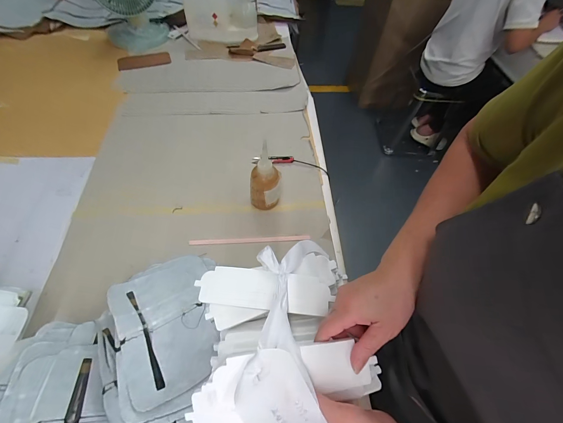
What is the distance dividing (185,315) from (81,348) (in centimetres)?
14.3

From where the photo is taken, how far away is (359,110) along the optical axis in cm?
207.7

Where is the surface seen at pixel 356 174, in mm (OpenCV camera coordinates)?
(522, -257, 1833)

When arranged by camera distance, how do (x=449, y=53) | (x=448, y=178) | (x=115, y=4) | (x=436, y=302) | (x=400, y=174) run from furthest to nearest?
(x=400, y=174), (x=449, y=53), (x=115, y=4), (x=448, y=178), (x=436, y=302)

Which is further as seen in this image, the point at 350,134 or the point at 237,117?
the point at 350,134

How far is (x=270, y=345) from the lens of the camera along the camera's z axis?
299 millimetres

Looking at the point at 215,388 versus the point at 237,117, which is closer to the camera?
the point at 215,388

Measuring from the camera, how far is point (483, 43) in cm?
129.1

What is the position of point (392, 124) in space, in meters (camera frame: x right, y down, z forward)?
(0.812, -0.634, 1.921)

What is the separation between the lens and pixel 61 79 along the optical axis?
92.8 cm

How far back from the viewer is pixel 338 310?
0.30 metres

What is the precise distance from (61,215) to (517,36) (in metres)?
1.80

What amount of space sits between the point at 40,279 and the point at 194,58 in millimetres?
789

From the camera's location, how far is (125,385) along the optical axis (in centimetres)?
35.9

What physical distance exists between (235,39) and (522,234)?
3.576 feet

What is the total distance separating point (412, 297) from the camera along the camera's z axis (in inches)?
11.31

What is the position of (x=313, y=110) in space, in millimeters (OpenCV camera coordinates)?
(96, -306, 798)

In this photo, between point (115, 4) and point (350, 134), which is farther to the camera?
point (350, 134)

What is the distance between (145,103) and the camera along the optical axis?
732 mm

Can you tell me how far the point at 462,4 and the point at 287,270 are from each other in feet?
5.35

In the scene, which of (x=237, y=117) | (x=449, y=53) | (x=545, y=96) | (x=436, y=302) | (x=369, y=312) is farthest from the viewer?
(x=449, y=53)

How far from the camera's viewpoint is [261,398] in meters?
0.27

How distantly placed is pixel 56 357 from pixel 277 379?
1.000ft
